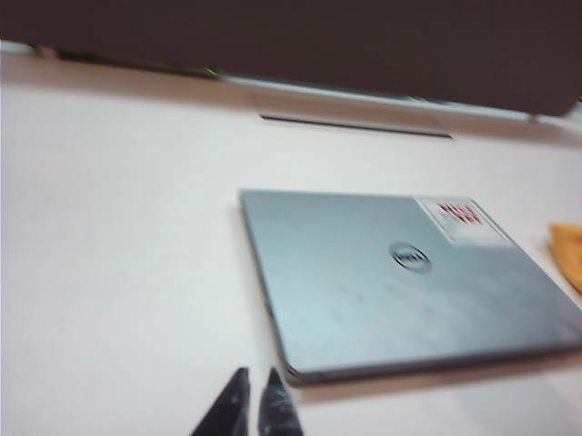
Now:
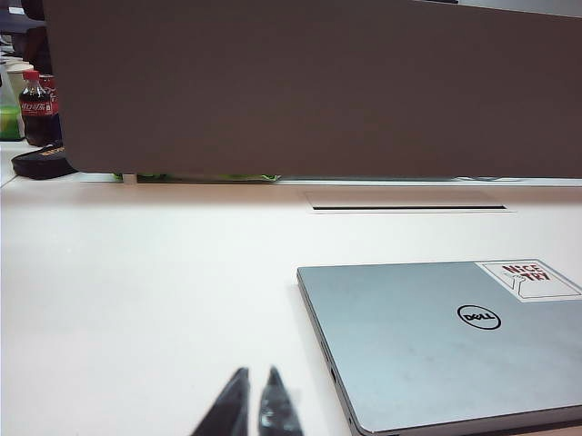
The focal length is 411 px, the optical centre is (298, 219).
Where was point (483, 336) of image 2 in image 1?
[412, 278]
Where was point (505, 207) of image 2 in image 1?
[451, 137]
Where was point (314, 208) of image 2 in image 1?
[261, 116]
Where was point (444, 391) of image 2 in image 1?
[369, 332]
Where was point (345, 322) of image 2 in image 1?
[284, 256]
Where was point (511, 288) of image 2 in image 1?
[443, 228]
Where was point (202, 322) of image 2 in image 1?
[133, 244]
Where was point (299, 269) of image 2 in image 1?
[242, 191]
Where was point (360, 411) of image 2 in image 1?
[292, 349]
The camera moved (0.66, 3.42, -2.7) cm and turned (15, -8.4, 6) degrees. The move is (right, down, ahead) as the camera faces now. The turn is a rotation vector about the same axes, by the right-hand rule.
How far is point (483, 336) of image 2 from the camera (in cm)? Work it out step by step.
Same point in image 1: (412, 278)
Lens distortion: small
Corrected for the turn = (412, 278) rotated by (-15, 8.4, -6) degrees = (505, 384)
Parallax in y = 384 - 336 = 48 px
Pixels from centre = 384 - 219 = 165 px
Depth = (focal length * move down - pixels from centre * move ahead) / parallax = (411 * 3.42 - 165 * (-2.7)) / 48 = (1405.62 - (-445.5)) / 48 = 1851.12 / 48 = 38.6 cm
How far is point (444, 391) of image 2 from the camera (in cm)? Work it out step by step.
Same point in image 1: (369, 332)
Lens distortion: small
Corrected for the turn = (369, 332) rotated by (-15, 8.4, -6) degrees = (466, 455)
Parallax in y = 455 - 391 = 64 px
Pixels from centre = 455 - 219 = 236 px
Depth = (focal length * move down - pixels from centre * move ahead) / parallax = (411 * 3.42 - 236 * (-2.7)) / 64 = (1405.62 - (-637.2)) / 64 = 2042.82 / 64 = 31.9 cm
